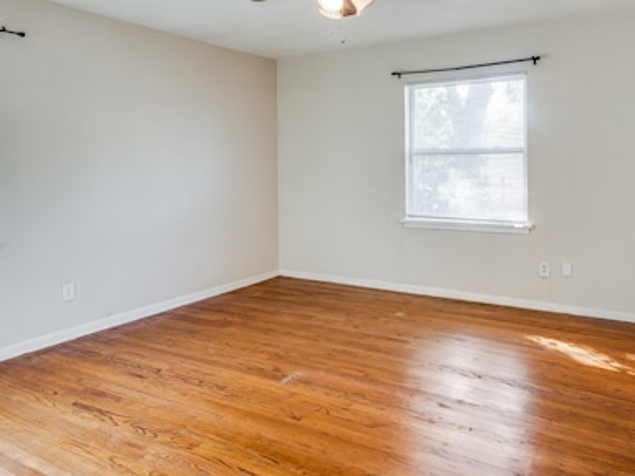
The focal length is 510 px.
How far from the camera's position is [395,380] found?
309 cm

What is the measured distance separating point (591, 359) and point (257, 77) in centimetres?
407

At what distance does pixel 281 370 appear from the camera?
3271 millimetres

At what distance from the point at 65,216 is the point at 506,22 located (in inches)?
152

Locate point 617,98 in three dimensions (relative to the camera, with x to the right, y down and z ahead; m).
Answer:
(2.39, -1.12, 3.99)

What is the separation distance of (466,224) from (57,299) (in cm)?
348

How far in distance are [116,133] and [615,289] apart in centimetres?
423

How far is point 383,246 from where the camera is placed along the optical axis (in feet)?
17.2

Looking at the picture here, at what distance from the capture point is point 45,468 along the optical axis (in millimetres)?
2238

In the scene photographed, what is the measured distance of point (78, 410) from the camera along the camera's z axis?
108 inches

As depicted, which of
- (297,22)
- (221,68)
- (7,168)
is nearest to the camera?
(7,168)

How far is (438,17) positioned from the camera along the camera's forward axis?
13.1 feet

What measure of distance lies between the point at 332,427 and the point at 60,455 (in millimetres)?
1227

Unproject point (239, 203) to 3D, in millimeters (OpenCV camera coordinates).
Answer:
(-825, -380, 5364)

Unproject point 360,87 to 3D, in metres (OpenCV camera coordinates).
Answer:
(0.44, -1.57, 5.17)

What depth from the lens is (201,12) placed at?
3.80m

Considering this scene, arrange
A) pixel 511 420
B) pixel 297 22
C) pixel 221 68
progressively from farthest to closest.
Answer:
1. pixel 221 68
2. pixel 297 22
3. pixel 511 420

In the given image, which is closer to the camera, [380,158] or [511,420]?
[511,420]

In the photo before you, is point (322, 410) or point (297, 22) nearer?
point (322, 410)

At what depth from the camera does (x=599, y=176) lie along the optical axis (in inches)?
163

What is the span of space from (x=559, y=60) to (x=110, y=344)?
420cm

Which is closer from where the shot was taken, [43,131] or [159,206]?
[43,131]

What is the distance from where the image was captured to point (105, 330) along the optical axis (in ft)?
13.4
